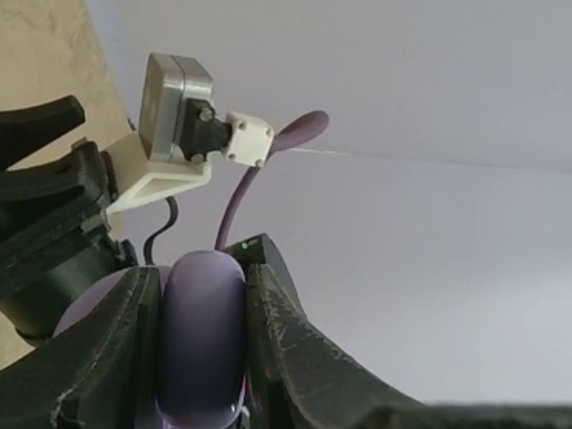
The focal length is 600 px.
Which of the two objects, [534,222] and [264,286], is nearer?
[264,286]

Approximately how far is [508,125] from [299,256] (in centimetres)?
36.3

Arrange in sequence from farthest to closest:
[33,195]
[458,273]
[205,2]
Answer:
[458,273] → [205,2] → [33,195]

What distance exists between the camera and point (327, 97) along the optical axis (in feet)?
2.782

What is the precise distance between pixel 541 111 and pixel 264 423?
0.866 meters

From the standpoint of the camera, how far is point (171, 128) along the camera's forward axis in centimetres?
25.2

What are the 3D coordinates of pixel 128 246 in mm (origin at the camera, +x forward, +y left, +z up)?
(298, 80, -16)

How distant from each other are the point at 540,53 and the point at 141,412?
739 millimetres

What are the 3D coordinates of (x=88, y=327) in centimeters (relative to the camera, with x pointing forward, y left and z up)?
(9.8, 3.3, -1.9)

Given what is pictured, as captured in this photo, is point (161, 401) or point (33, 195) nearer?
point (161, 401)

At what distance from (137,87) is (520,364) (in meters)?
0.690

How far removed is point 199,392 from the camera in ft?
0.420

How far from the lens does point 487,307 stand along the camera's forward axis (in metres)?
0.945

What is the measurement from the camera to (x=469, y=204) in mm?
1001

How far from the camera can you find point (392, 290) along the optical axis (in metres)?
0.938

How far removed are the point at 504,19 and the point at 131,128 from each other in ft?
1.851

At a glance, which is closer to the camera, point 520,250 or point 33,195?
point 33,195

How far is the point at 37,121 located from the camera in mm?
267

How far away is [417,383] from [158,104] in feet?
2.454

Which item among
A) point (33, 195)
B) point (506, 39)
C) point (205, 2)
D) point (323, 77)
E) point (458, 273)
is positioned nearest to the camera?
point (33, 195)

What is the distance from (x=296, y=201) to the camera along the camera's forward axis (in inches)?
38.44

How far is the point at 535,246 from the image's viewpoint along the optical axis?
38.83 inches

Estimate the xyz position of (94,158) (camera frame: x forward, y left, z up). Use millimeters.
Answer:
(249, 82, 24)
